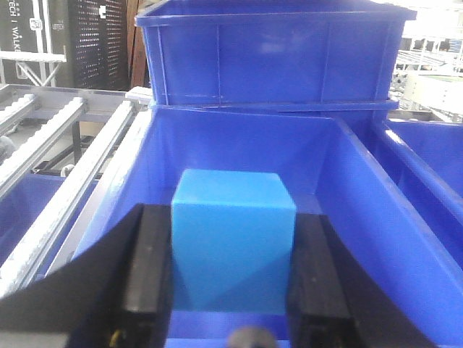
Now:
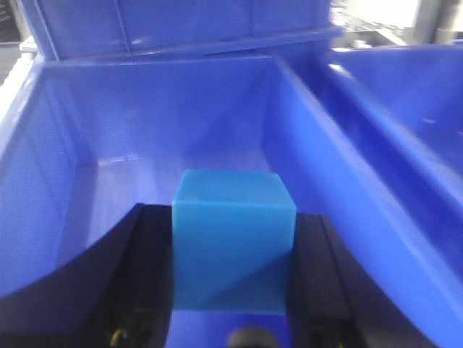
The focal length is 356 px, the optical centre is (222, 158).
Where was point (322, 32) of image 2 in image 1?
[379, 104]
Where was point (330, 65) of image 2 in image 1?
[384, 131]
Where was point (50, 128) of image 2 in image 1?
[155, 153]
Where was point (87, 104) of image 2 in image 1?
[182, 140]
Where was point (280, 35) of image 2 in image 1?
[342, 103]
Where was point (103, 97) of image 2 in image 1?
[195, 136]
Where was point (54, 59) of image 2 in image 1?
[165, 103]
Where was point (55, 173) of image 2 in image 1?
[153, 188]
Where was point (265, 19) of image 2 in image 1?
[331, 90]
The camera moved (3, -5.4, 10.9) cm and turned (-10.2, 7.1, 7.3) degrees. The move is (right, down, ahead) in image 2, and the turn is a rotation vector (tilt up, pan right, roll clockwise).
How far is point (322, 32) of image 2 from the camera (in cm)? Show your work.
Match in image 1: (379, 104)
Lens distortion: small
Corrected for the turn = (379, 104) rotated by (10.2, -7.1, -7.3) degrees = (323, 24)
Parallax in y = 24 - 32 = -8 px, too small to triangulate
Estimated depth ≈ 55.7 cm
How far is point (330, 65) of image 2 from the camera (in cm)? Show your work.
Match in image 1: (384, 131)
Lens distortion: small
Corrected for the turn = (384, 131) rotated by (10.2, -7.1, -7.3) degrees = (329, 51)
Parallax in y = 51 - 65 = -14 px
Pixels from centre = 51 - 158 = -107 px
Depth = (focal length · move down - pixels from centre · move ahead) / parallax = (356 · (-5.4) - (-107) · 10.9) / (-14) = (-1922.4 - (-1166.3)) / (-14) = -756.1 / (-14) = 54.0 cm
